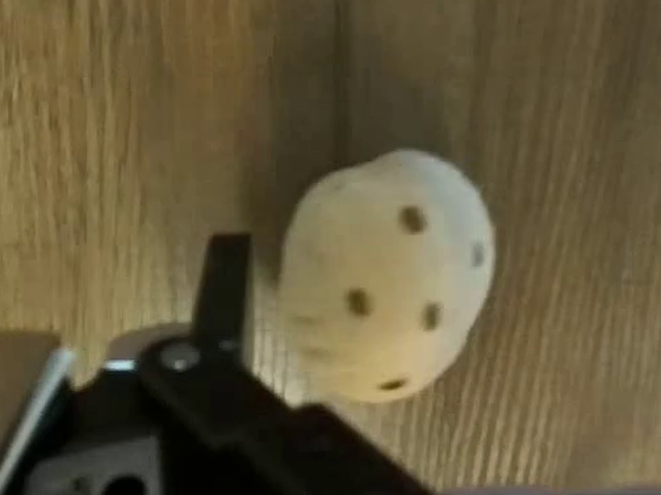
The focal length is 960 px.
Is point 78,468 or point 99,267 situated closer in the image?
point 78,468

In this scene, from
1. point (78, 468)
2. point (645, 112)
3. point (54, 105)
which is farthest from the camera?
point (645, 112)

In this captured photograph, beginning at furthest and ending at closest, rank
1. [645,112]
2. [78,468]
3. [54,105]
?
[645,112] > [54,105] > [78,468]

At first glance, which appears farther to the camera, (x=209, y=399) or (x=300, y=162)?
(x=300, y=162)

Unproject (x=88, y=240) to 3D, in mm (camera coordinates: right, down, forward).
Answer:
(-50, -2, 201)

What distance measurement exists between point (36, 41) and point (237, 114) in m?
0.043

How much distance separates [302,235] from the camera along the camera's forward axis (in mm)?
197

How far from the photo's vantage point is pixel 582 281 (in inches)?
9.63

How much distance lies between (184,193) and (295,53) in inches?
1.48

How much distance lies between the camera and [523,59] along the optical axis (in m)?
0.212

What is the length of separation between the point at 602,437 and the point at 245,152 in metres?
0.133

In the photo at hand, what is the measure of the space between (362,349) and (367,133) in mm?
48

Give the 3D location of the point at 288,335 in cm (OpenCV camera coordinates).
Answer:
(-1.0, 2.0, 22.4)

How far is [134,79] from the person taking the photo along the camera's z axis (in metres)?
0.189

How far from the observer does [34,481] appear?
0.347ft

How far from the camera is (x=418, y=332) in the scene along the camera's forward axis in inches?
7.60

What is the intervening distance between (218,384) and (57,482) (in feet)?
0.067

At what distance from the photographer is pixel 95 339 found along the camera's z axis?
211 mm

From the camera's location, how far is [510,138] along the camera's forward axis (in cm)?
22.0

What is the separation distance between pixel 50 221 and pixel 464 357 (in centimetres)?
10.6

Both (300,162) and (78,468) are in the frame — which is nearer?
(78,468)

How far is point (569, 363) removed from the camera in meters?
0.254

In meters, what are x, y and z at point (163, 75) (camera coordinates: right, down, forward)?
(-0.034, -0.035, 0.191)
